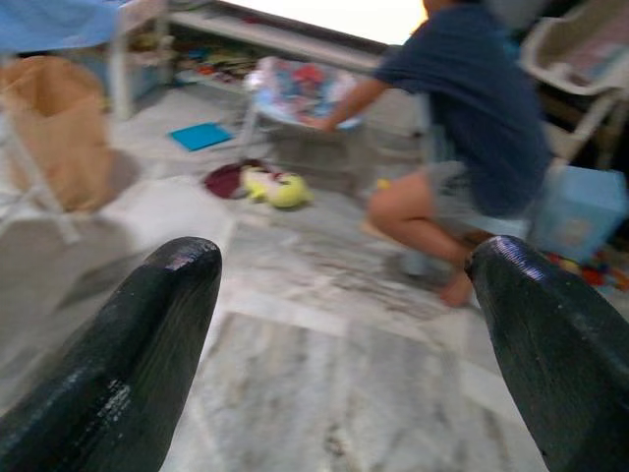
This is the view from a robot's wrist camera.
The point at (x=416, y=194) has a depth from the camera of 97 centimetres.
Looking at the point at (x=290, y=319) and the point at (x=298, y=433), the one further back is the point at (x=290, y=319).
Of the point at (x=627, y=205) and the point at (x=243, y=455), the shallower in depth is the point at (x=243, y=455).
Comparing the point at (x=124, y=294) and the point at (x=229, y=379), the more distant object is the point at (x=229, y=379).
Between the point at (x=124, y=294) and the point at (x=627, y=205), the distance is 154 centimetres.
